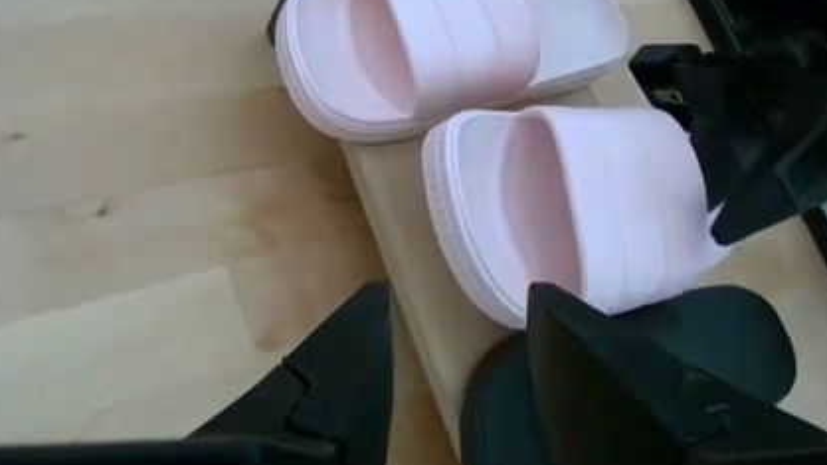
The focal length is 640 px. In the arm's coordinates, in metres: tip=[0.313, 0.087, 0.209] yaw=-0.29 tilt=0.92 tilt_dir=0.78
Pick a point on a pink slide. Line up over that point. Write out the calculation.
Pink slide: pixel (426, 34)
Spot straight below the gripper: (165, 411)
Gap right in the image: about 0.072 m
Gap up in the image: about 0.164 m
Image right, in the arm's axes = (cos(yaw), sin(yaw)) = (cos(-0.29), sin(-0.29)) = (0.958, -0.286)
Image up, in the arm's axes = (-sin(yaw), cos(yaw)) = (0.286, 0.958)
Move = gap right * image right + gap up * image up = 0.072 * (0.958, -0.286) + 0.164 * (0.286, 0.958) = (0.116, 0.137) m
Goal = tip + move = (0.313, 0.087) + (0.116, 0.137) = (0.429, 0.224) m
Length of the move = sqrt(0.116^2 + 0.137^2) = 0.180 m
Already lined up (within 0.02 m)? 0.180 >= 0.02, so no
